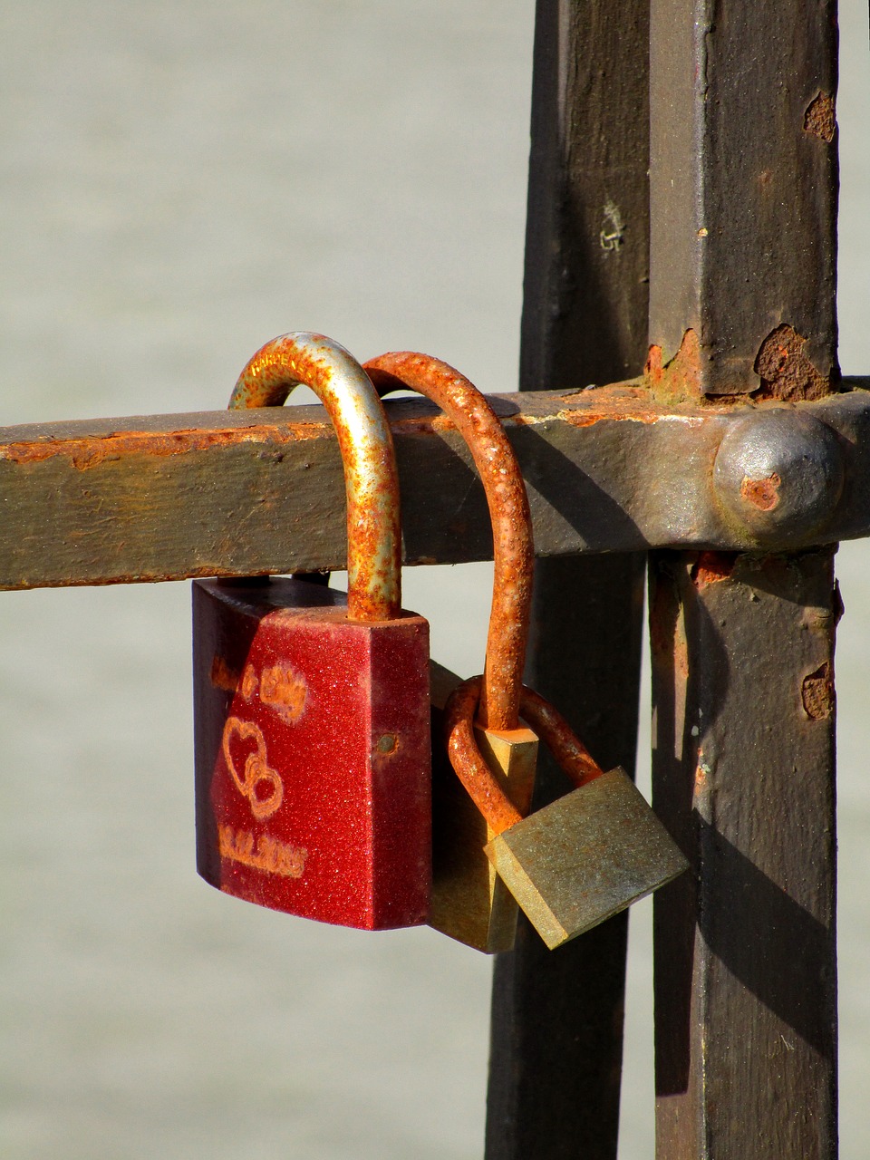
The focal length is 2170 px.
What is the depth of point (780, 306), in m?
0.327
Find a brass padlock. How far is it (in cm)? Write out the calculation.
Pixel: (499, 720)
Opposite edges: (457, 372), (485, 952)
Size in pixels = sqrt((485 - 457)^2 + (952 - 372)^2) = 581 px
Actual size ≈ 8.2 cm
Distance from the camera = focal length * actual size / size in pixels = 2170 * 8.2 / 581 = 30.6 cm
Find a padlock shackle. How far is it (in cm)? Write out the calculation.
Pixel: (502, 517)
Opposite edges: (439, 361), (517, 723)
Size in pixels = sqrt((517 - 439)^2 + (723 - 361)^2) = 370 px
Actual size ≈ 5.1 cm
Distance from the camera = focal length * actual size / size in pixels = 2170 * 5.1 / 370 = 29.9 cm
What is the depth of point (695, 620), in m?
0.332
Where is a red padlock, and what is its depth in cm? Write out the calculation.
Pixel: (319, 691)
Opposite edges: (319, 919), (323, 339)
Size in pixels = sqrt((323 - 319)^2 + (919 - 339)^2) = 580 px
Actual size ≈ 8.2 cm
Distance from the camera = focal length * actual size / size in pixels = 2170 * 8.2 / 580 = 30.7 cm
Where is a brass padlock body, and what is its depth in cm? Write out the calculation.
Pixel: (584, 857)
Opposite edges: (510, 890), (659, 823)
Size in pixels = sqrt((659 - 510)^2 + (890 - 823)^2) = 163 px
Actual size ≈ 2.3 cm
Distance from the camera = focal length * actual size / size in pixels = 2170 * 2.3 / 163 = 30.6 cm
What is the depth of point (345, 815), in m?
0.303
